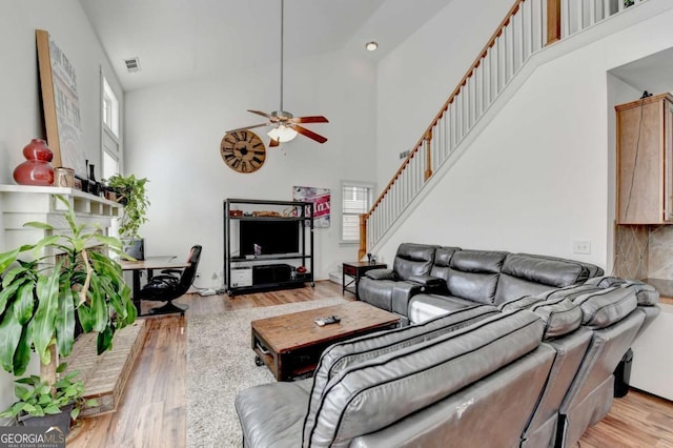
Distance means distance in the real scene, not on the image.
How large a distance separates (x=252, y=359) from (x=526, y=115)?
152 inches

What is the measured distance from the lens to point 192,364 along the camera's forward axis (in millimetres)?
2707

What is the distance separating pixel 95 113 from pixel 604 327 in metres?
4.88

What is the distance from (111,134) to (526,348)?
17.3 feet

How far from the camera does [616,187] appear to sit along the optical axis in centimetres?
271

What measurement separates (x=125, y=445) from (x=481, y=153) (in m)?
4.31

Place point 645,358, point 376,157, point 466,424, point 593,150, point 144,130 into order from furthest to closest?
point 376,157, point 144,130, point 593,150, point 645,358, point 466,424

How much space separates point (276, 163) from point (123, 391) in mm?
4554

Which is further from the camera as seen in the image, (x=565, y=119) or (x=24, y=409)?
(x=565, y=119)

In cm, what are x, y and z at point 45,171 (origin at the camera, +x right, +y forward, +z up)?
(-182, 187, 33)

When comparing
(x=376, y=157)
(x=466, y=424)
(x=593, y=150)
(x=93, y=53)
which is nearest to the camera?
(x=466, y=424)

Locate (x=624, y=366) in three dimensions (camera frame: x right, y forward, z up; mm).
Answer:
(2181, 2262, -1081)

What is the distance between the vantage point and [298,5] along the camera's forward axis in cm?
420

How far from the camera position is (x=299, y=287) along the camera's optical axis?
19.0 ft

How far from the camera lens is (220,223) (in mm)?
5555

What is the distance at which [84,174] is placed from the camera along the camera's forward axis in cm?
298

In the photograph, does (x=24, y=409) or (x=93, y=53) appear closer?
(x=24, y=409)

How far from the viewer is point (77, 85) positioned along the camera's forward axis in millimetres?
2859

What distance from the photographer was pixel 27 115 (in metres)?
2.07

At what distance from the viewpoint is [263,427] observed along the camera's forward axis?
3.85 ft

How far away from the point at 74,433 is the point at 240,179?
4471mm

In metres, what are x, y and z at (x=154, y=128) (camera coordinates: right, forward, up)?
(-3.09, 5.05, 1.61)

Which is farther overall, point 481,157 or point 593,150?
point 481,157
